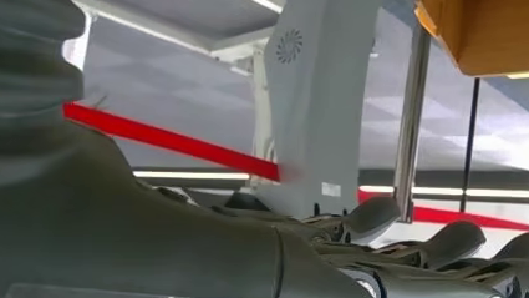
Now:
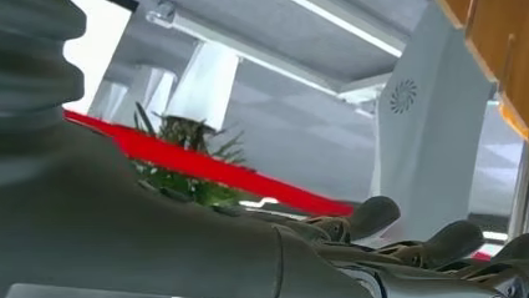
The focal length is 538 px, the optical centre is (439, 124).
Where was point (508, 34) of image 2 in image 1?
out of view
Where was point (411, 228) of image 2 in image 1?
[307, 171]
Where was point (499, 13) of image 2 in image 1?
out of view
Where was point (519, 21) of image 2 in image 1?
out of view
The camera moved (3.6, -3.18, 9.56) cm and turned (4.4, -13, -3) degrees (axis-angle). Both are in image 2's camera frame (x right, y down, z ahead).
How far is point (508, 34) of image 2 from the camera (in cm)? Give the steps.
In image 1: out of view, so can't triangulate
Depth ~ 20.5 cm
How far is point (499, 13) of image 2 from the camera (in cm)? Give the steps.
In image 1: out of view, so can't triangulate
Depth ~ 20.0 cm
